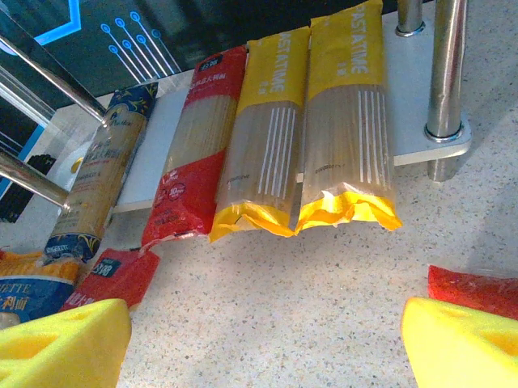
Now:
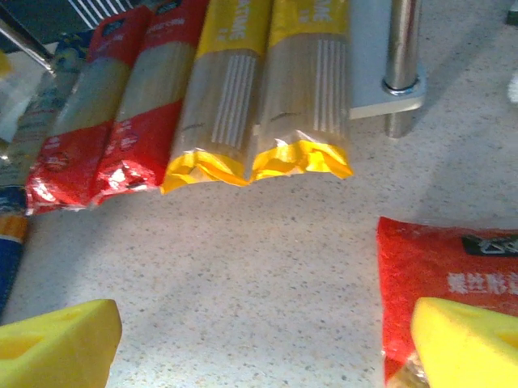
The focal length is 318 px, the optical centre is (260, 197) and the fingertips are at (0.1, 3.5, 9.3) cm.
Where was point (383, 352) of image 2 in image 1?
out of view
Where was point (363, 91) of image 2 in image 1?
[405, 139]
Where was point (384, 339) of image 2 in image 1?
out of view
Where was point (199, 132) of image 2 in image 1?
[245, 183]
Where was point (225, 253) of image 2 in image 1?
[269, 300]
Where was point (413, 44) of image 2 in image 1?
[455, 94]
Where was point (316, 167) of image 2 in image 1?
[362, 217]
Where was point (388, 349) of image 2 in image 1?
out of view
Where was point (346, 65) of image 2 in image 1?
[386, 115]
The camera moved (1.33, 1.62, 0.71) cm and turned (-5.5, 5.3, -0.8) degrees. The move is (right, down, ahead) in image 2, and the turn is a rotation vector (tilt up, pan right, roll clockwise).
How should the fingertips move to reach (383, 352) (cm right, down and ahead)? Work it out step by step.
In image 1: out of view, so can't triangulate
Depth ≈ 23.7 cm
Right of the camera ≈ 9.3 cm
Down from the camera ≈ 11.7 cm
Offset = (right, down, depth) − fingertips = (9.3, 11.7, 23.7) − (0.1, 3.5, 9.3) = (9.2, 8.2, 14.4) cm
Between the fingers? no
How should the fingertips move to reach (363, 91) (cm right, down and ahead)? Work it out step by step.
In image 1: (405, 139)
Lens distortion: small
Corrected for the turn = (405, 139) rotated by (5.5, -5.3, 0.8) degrees = (374, 111)
Disparity in y = 111 − 91 = 20 px
Pixels from centre = 111 − 197 = -86 px
Depth = (focal length × move down − pixels from centre × move ahead) / disparity = (318 × 1.62 − (-86) × 0.71) / 20 = (515.16 − (-61.06)) / 20 = 576.22 / 20 = 28.8 cm
Right of the camera = (x − centre x) × depth / focal length = (363 − 260) × 28.8 / 318 = 9.3 cm
Down from the camera = (y − centre y) × depth / focal length = (91 − 197) × 28.8 / 318 = -9.6 cm
Offset = (right, down, depth) − fingertips = (9.3, -9.6, 28.8) − (0.1, 3.5, 9.3) = (9.2, -13.1, 19.5) cm
Between the fingers? no
